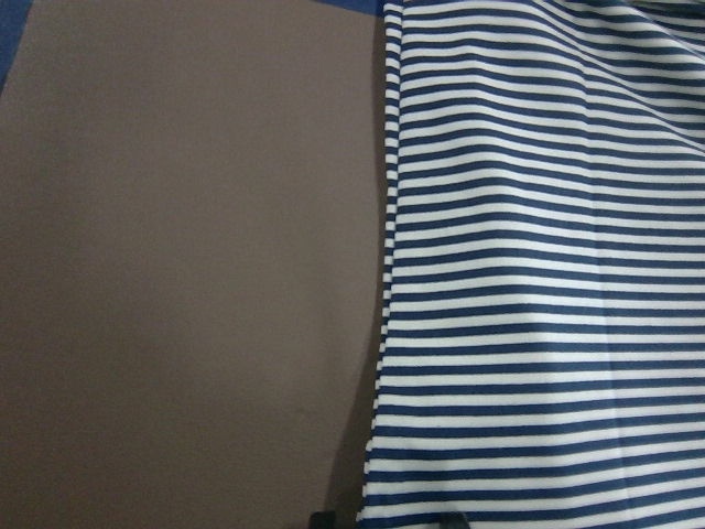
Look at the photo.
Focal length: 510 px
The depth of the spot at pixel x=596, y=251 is 19.5 centimeters.
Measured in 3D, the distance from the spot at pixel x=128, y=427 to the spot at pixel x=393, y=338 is 8.7 centimeters.
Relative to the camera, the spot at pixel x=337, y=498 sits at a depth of 16.2 centimeters.
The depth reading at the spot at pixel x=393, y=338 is 17.3 centimeters.
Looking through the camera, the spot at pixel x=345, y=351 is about 17.2 centimeters away.
